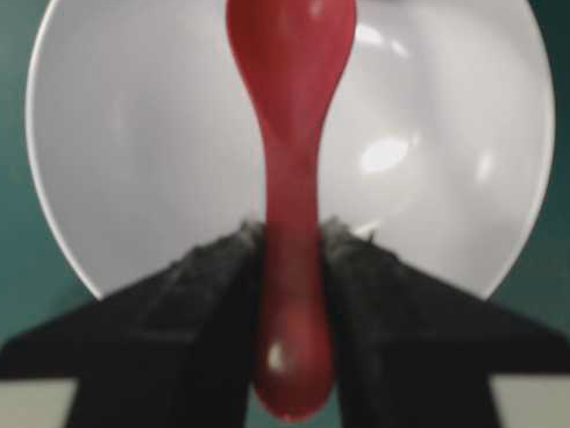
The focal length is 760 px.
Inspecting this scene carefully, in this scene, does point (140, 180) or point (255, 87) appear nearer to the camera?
point (255, 87)

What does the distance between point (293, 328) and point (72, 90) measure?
12.2 cm

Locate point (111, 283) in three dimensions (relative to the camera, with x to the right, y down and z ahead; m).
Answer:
(-0.054, 0.021, 0.234)

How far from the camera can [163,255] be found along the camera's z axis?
0.255 metres

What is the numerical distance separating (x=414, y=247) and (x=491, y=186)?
0.116 ft

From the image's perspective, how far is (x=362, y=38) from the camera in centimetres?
25.9

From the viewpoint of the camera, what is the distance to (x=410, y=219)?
0.842 feet

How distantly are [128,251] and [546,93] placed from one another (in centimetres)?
13.6

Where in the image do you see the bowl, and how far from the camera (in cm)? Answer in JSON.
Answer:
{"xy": [133, 133], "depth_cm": 25.7}

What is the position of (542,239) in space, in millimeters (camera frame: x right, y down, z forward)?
(94, 9, 275)

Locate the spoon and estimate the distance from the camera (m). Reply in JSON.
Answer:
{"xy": [289, 98], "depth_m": 0.168}

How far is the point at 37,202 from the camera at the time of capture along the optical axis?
0.990 ft

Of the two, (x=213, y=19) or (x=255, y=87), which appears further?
(x=213, y=19)

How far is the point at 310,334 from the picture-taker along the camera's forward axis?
15.3 cm

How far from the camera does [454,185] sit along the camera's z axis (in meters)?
0.245

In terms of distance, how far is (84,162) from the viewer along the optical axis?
0.241 metres

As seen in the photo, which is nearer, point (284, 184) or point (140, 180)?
point (284, 184)

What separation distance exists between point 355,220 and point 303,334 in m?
0.120

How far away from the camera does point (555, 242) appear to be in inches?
10.82
